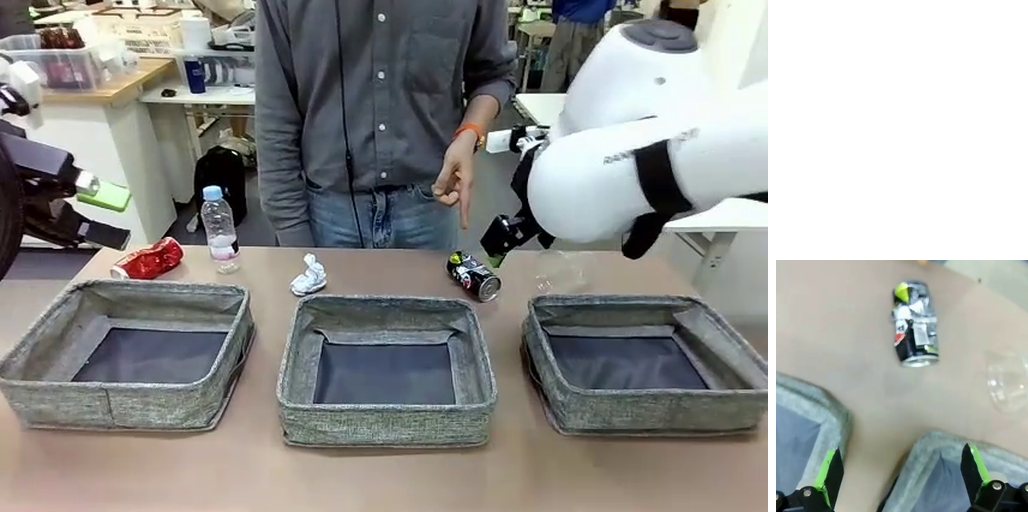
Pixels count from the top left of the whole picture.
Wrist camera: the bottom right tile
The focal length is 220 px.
[request] Please work out how wide the dark drink can located at x=913, y=323 is. Report lengths in centimeters.
[reply] 5.4 cm
[request] What's the distance from my viewpoint to the dark drink can located at x=913, y=323? Report lengths in centimeters.
[reply] 26.6 cm
